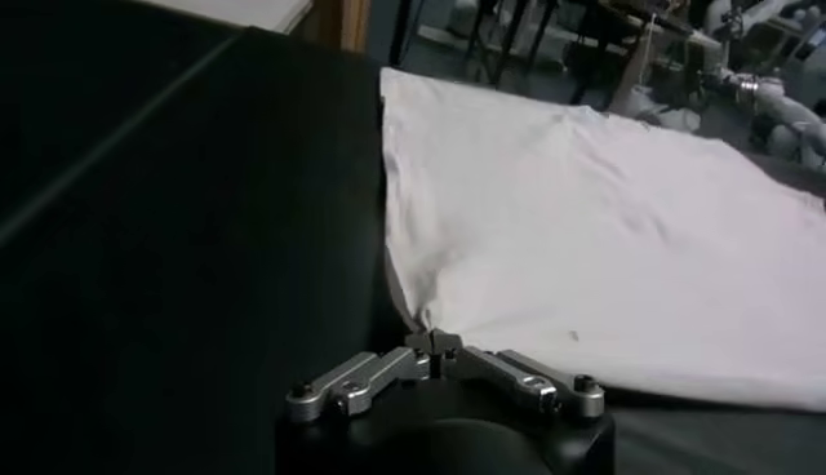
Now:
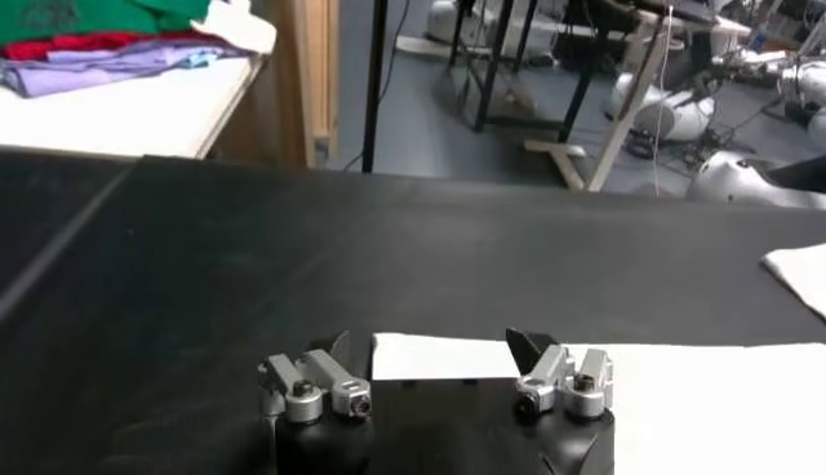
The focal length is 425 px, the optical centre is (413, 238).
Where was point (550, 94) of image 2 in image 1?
[555, 96]
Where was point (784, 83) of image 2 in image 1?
[742, 93]
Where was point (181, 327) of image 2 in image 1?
[285, 97]
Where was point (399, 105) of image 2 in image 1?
hidden
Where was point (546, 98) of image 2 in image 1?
[551, 98]
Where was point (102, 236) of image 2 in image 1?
[235, 56]
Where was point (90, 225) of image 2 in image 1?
[227, 50]
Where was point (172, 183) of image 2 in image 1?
[270, 42]
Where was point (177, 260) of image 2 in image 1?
[279, 73]
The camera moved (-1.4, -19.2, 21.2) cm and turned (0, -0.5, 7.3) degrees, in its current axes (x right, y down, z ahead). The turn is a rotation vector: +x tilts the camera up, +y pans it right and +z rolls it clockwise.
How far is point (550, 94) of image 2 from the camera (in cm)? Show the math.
Match in image 1: (555, 96)
Lens distortion: small
With the camera's turn undone = (555, 96) rotated by (0, 0.5, -7.3) degrees = (540, 78)
Disparity in y = 78 − 94 = -16 px
Pixels from centre = 78 − 238 = -160 px
Depth = (focal length × move down − pixels from centre × move ahead) / disparity = (425 × (-19.2) − (-160) × 21.2) / (-16) = (-8160 − (-3392)) / (-16) = -4768 / (-16) = 298.0 cm
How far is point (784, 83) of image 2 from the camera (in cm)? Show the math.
Match in image 1: (742, 93)
Lens distortion: small
With the camera's turn undone = (742, 93) rotated by (0, 0.5, -7.3) degrees = (727, 51)
Disparity in x = 727 − 784 = -57 px
Pixels from centre = 727 − 413 = 314 px
Depth = (focal length × move right − pixels from centre × move ahead) / disparity = (425 × (-1.4) − 314 × 21.2) / (-57) = (-595 − 6656.8) / (-57) = -7251.8 / (-57) = 127.2 cm
